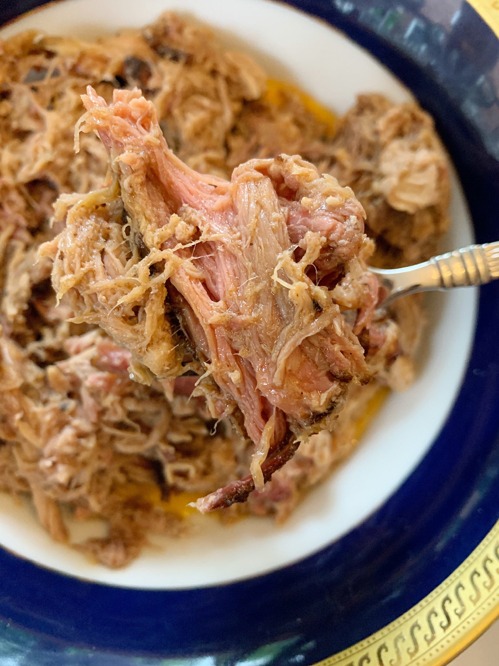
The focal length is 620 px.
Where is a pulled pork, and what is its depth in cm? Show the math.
Pixel: (223, 280)
Edge pixels: (80, 130), (342, 397)
Span in pixels = √((342 - 80)² + (397 - 130)²) = 374 px
Physical span ≈ 7.5 cm
Distance from the camera = focal length × physical span / span in pixels = 620 × 7.5 / 374 = 12.4 cm
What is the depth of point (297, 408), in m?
0.124
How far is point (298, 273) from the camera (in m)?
0.116
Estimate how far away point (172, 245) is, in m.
0.123
